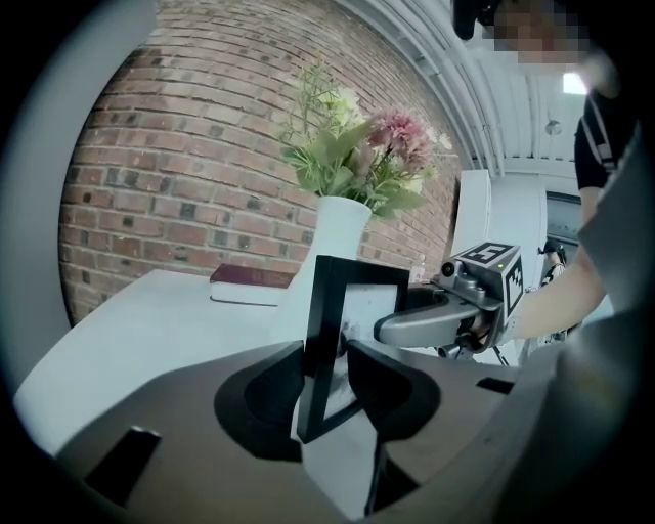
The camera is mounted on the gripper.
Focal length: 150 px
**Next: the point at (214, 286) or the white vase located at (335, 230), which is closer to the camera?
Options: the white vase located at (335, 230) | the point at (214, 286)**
the white vase located at (335, 230)

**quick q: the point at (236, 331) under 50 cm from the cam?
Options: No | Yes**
Yes

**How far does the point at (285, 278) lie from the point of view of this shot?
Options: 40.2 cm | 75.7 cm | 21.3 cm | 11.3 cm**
40.2 cm

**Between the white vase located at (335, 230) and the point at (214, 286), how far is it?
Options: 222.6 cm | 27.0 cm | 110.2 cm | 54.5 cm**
27.0 cm

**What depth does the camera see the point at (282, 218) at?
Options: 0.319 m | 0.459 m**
0.459 m

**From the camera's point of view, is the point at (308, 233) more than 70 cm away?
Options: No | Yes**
No

